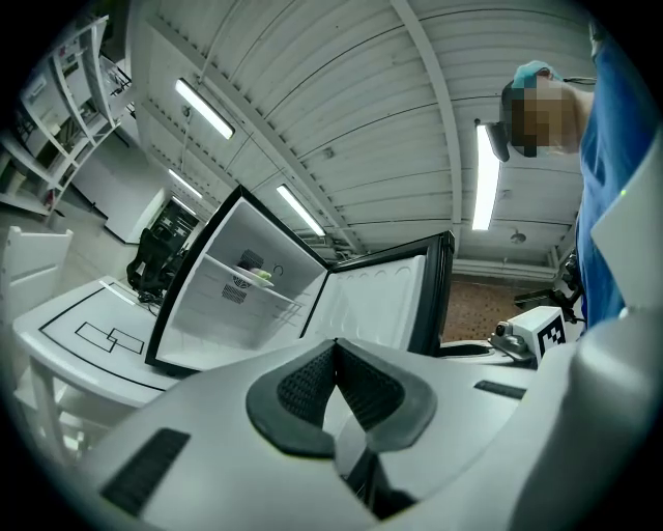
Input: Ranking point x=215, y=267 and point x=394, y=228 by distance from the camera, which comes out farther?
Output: point x=394, y=228
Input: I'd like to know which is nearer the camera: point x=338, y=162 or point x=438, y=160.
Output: point x=438, y=160
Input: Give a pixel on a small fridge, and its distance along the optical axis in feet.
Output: x=243, y=290, 1.8 ft
